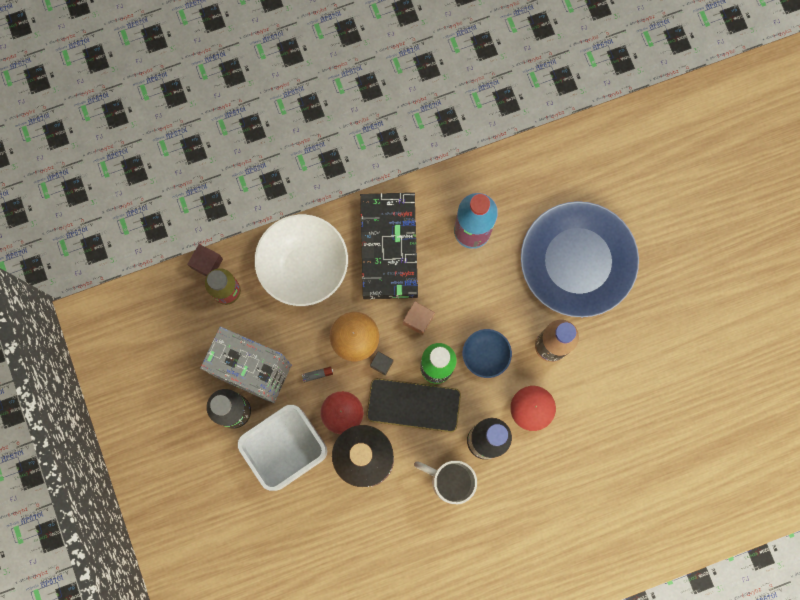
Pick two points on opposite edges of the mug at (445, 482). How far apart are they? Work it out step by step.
Actual size ≈ 6.1 cm
Edge pixels: (445, 463), (445, 501)
Size in the image = 501 - 463 = 38 px
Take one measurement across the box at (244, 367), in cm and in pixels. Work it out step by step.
Actual size ≈ 7.2 cm
Edge pixels: (237, 386), (256, 342)
Size in the image = √((256 - 237)² + (386 - 342)²) = 48 px
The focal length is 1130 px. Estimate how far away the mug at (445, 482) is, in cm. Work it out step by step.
Depth = focal length · actual size / size in the image = 1130 · 6.1 / 38 = 181.4 cm
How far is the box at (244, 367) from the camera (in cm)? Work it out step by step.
Depth = focal length · actual size / size in the image = 1130 · 7.2 / 48 = 169.5 cm
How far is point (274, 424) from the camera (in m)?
1.837
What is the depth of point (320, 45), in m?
2.908
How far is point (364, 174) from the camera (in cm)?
285.3
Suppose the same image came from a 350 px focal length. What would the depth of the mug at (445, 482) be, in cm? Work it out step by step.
Depth = focal length · actual size / size in the image = 350 · 6.1 / 38 = 56.2 cm
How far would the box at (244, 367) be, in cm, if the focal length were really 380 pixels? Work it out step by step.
Depth = focal length · actual size / size in the image = 380 · 7.2 / 48 = 57.0 cm
